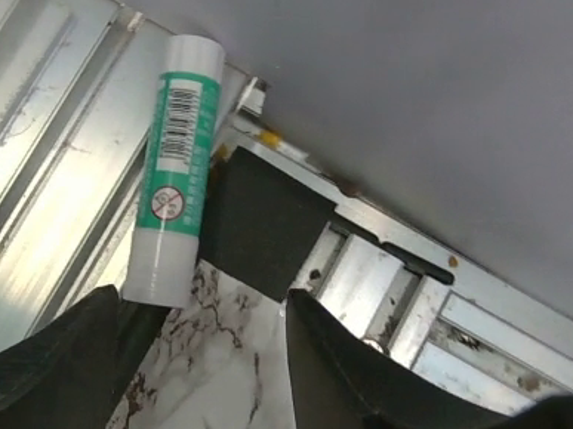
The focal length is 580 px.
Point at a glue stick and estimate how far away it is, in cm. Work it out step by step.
Position in the image: (165, 250)
Edge pixels: (154, 303), (200, 38)
Size in the image = √((200 - 154)² + (303 - 38)²) = 269 px
True size ≈ 7.9 cm
Distance from the camera = focal length · true size / size in the image = 580 · 7.9 / 269 = 17.0 cm
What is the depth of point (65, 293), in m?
0.18
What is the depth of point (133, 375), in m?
0.18
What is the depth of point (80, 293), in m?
0.18
